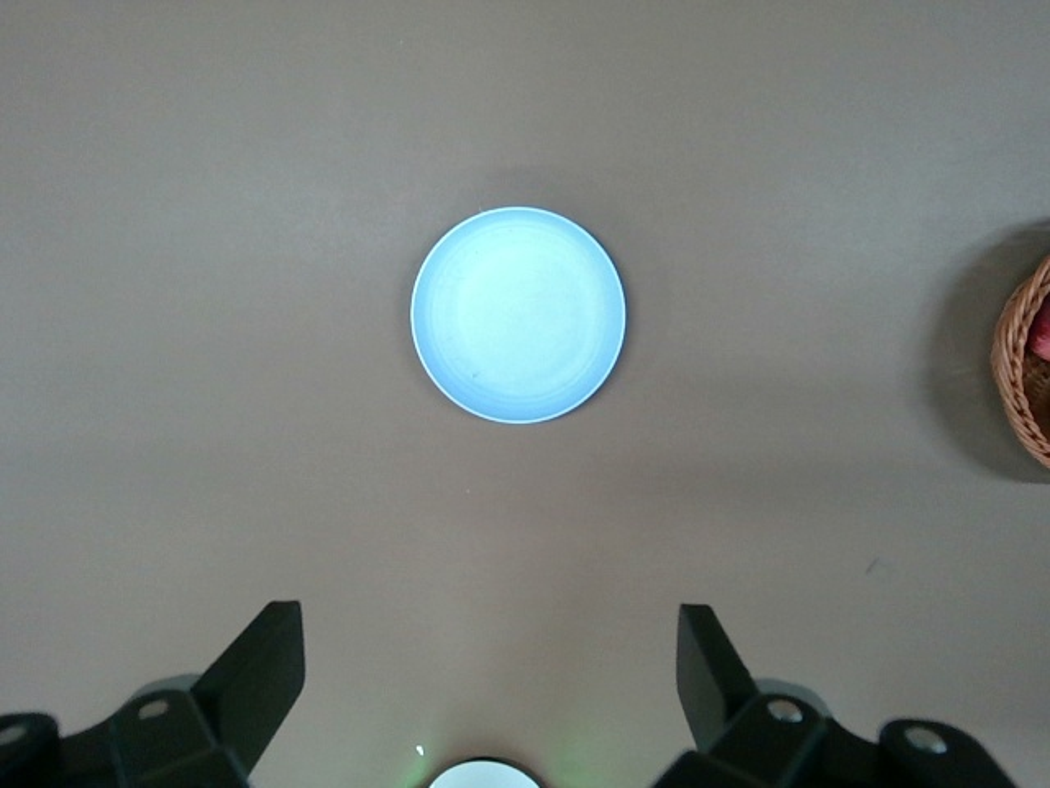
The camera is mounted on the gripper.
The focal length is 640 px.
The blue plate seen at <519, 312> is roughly 20 cm across.
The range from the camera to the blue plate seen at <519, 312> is 60 cm.
